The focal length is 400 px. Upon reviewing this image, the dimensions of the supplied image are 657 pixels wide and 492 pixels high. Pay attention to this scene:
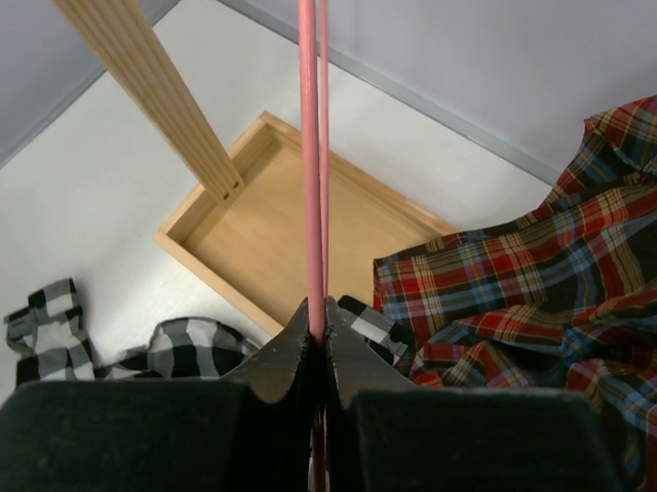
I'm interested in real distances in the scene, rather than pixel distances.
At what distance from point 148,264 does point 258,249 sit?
0.519 feet

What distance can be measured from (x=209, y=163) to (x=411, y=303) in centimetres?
30.2

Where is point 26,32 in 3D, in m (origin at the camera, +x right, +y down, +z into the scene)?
(-0.464, -0.334, 0.611)

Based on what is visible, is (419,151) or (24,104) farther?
(24,104)

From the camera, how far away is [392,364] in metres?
0.454

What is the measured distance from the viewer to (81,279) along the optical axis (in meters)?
0.564

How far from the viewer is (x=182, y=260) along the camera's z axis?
0.507 metres

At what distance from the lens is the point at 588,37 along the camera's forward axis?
1.304ft

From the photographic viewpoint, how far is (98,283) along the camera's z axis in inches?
22.06

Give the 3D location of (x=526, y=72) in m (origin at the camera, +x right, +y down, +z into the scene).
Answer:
(0.235, -0.211, 0.474)

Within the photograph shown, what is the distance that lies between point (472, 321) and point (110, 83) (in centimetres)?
67.8

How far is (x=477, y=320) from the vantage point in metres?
0.451

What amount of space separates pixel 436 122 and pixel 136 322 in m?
0.514

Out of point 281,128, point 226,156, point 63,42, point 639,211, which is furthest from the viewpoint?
point 63,42

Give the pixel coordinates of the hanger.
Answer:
(308,154)

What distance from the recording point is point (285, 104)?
2.066 ft

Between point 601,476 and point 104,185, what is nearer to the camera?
point 601,476

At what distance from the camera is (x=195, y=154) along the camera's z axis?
0.449 meters
